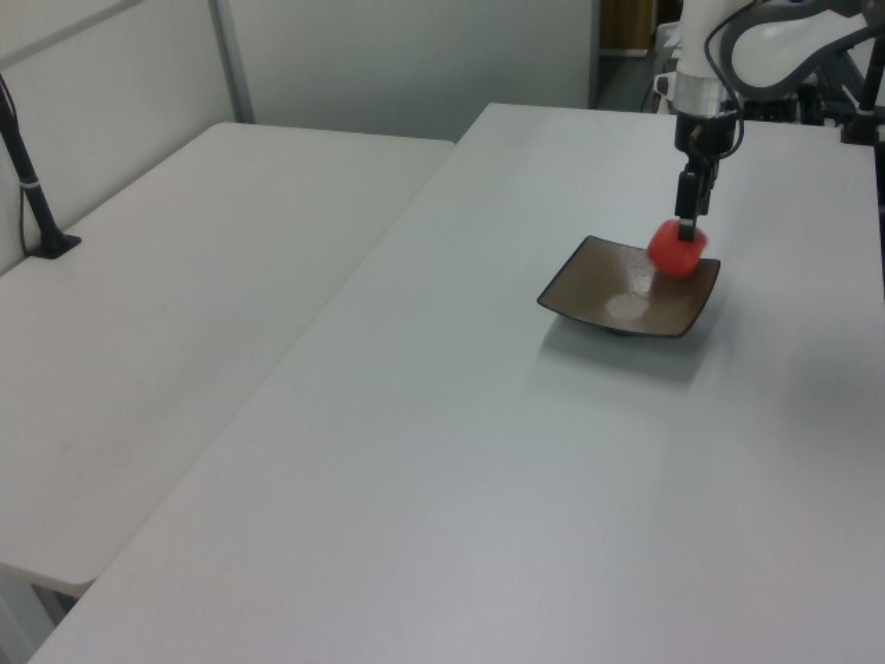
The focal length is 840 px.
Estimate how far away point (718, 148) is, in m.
1.084
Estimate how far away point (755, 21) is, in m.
0.900
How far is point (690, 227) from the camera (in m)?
1.130
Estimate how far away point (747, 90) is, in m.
0.935
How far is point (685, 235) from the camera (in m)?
1.141
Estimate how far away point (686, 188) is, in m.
1.088
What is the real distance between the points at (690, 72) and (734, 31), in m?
0.121
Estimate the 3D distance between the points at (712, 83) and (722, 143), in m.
0.085
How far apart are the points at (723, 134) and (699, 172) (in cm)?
5.5
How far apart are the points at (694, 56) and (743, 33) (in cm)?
12.3
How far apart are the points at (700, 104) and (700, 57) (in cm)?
5.7
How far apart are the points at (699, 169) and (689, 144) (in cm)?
3.6
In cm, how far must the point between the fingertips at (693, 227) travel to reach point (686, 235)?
5.2
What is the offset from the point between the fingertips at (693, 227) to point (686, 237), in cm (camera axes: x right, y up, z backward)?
-2.3, -1.9, 4.5
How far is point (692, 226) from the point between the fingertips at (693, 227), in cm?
6.0
